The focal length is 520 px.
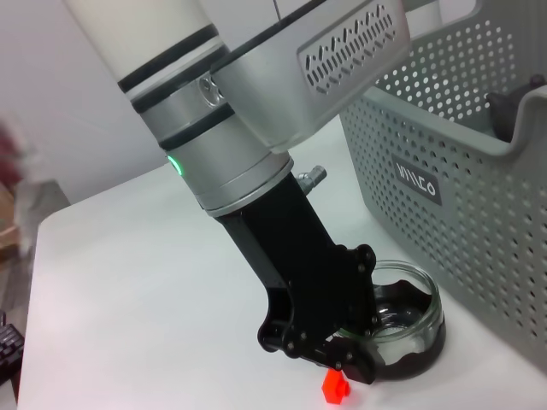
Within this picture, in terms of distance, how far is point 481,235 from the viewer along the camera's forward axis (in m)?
0.293

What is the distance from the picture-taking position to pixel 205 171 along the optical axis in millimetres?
258

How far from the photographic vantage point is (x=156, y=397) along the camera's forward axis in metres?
0.392

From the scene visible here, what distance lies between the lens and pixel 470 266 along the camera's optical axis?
1.063 feet

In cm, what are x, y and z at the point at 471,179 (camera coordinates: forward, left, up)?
(27.4, -10.2, 1.5)

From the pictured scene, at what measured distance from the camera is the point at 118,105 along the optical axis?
0.746m

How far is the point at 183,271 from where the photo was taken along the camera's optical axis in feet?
1.706

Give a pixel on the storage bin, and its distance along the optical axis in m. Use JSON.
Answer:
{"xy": [479, 162], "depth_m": 0.259}

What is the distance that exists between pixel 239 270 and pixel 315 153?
0.215 metres

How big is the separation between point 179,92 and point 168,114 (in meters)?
0.012

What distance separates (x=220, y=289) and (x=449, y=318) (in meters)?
0.205

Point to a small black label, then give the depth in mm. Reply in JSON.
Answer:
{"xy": [418, 178], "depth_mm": 334}

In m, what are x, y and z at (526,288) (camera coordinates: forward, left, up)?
(0.278, -0.132, -0.043)

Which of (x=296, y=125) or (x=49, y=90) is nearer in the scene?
(x=296, y=125)

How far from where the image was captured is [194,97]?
0.804ft

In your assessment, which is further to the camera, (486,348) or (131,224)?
(131,224)

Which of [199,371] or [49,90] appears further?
[49,90]

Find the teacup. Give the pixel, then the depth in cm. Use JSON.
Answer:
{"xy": [402, 319], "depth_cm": 35.9}

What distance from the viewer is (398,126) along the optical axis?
0.323 m

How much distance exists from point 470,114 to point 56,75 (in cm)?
53.1
